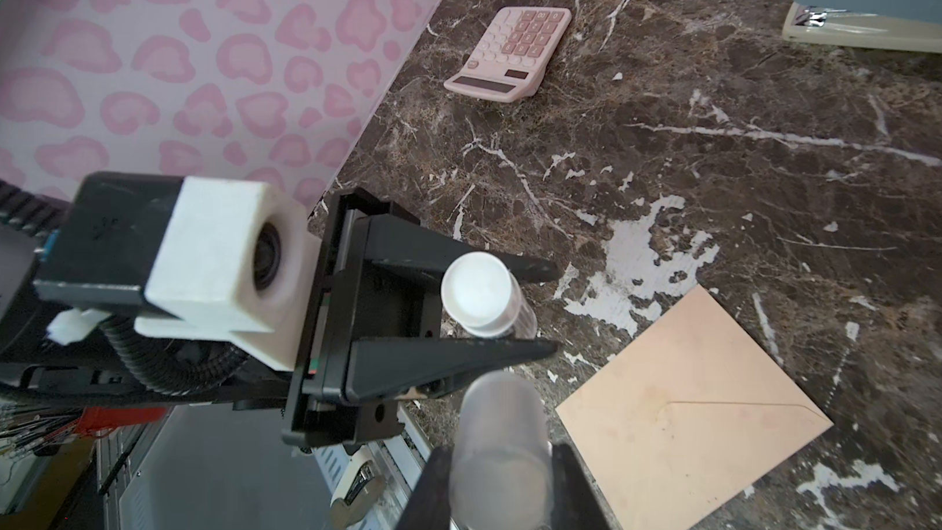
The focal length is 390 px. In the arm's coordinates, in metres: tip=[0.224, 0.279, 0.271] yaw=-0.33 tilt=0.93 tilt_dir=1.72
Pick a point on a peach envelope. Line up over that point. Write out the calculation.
Peach envelope: at (692, 415)
Going straight down, the gripper lands at: (493, 433)
Error right in the picture ≈ 0.011 m
Error up in the picture ≈ -0.027 m (measured parallel to the ground, though from here the point appears above the landing spot)
Picture right, in the arm's axes = (cos(yaw), sin(yaw)) = (cos(-0.33), sin(-0.33)) = (0.946, -0.324)
Picture up, in the arm's axes = (-sin(yaw), cos(yaw)) = (0.324, 0.946)
Move = error right · picture right + error up · picture up = 0.011 · (0.946, -0.324) + (-0.027) · (0.324, 0.946) = (0.002, -0.029) m
Goal = tip + move = (0.224, 0.279) + (0.002, -0.029) = (0.226, 0.250) m
Length of the move = √(0.002² + (-0.029)²) = 0.029 m
Lined up already (within 0.02 m)? 0.029 ≥ 0.02, so no
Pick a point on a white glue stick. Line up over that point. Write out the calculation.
White glue stick: at (478, 291)
Going straight down, the gripper lands at: (493, 433)
Error right in the picture ≈ -0.017 m
Error up in the picture ≈ 0.035 m
Picture right, in the arm's axes = (cos(yaw), sin(yaw)) = (cos(-0.33), sin(-0.33)) = (0.946, -0.324)
Picture up, in the arm's axes = (-sin(yaw), cos(yaw)) = (0.324, 0.946)
Move = error right · picture right + error up · picture up = -0.017 · (0.946, -0.324) + 0.035 · (0.324, 0.946) = (-0.005, 0.039) m
Goal = tip + move = (0.224, 0.279) + (-0.005, 0.039) = (0.219, 0.318) m
Length of the move = √((-0.005)² + 0.039²) = 0.039 m
Lined up already (within 0.02 m)? 0.039 ≥ 0.02, so no
